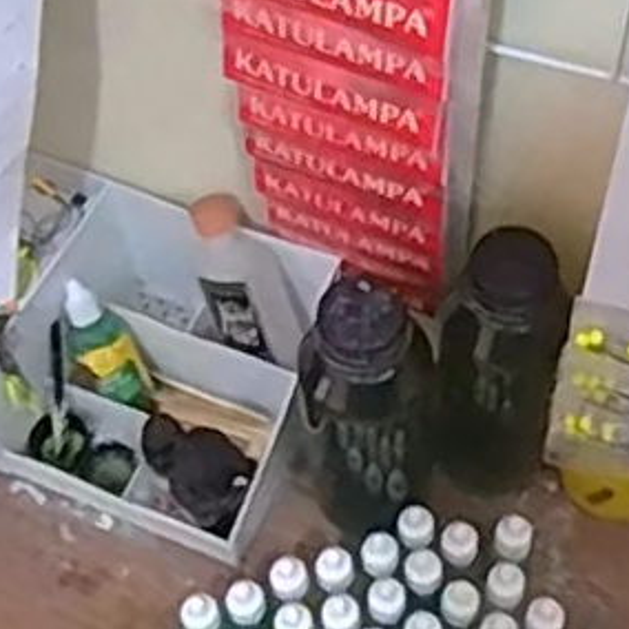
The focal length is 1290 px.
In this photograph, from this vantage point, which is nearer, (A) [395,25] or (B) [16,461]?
(A) [395,25]

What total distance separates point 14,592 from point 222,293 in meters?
0.19

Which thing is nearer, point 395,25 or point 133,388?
point 395,25

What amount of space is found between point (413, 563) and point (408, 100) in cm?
25.3

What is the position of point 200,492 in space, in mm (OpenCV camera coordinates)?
(-57, 88, 676)

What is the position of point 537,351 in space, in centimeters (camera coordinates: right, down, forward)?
(10.5, 1.7, 61.3)

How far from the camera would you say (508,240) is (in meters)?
0.57

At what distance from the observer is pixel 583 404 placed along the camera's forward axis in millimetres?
591

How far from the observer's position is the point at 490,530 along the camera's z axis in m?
0.67

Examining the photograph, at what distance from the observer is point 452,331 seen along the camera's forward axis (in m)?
0.62

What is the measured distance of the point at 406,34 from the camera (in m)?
0.47

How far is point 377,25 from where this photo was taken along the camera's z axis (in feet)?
1.56

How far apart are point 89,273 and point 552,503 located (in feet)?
0.93

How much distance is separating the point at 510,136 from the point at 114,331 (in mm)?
266

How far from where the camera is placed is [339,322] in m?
0.57

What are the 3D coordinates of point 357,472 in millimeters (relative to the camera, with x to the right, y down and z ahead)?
(22, 78, 659)

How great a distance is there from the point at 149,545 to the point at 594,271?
31.3 centimetres

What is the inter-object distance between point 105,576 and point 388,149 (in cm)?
29.8

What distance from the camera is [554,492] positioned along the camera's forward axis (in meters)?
0.72

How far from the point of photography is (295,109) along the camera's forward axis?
550 mm
